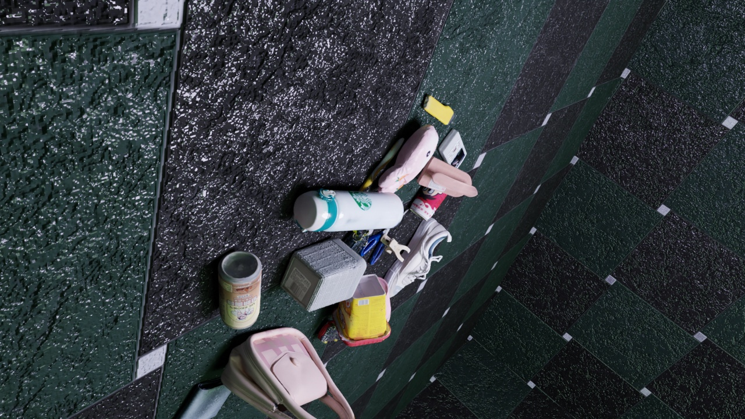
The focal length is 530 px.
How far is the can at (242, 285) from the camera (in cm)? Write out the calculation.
Edges: (239, 251), (239, 329)
True size across the line of sight ≈ 11.2 cm
Size in pixels = 329 − 251 = 78 px
Distance from the camera = focal length × true size ÷ size in pixels = 530 × 11.2 ÷ 78 = 76.1 cm
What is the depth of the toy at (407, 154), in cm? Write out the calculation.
Edges: (433, 125), (384, 192)
True size across the line of sight ≈ 15.3 cm
Size in pixels = √((433 − 384)² + (192 − 125)²) = 83 px
Distance from the camera = focal length × true size ÷ size in pixels = 530 × 15.3 ÷ 83 = 97.7 cm
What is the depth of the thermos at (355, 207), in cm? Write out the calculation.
Edges: (293, 210), (403, 210)
True size across the line of sight ≈ 18.0 cm
Size in pixels = 403 − 293 = 110 px
Distance from the camera = focal length × true size ÷ size in pixels = 530 × 18.0 ÷ 110 = 86.7 cm
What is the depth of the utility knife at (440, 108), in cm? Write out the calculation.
Edges: (424, 102), (451, 118)
True size across the line of sight ≈ 6.1 cm
Size in pixels = √((451 − 424)² + (118 − 102)²) = 31 px
Distance from the camera = focal length × true size ÷ size in pixels = 530 × 6.1 ÷ 31 = 104.3 cm
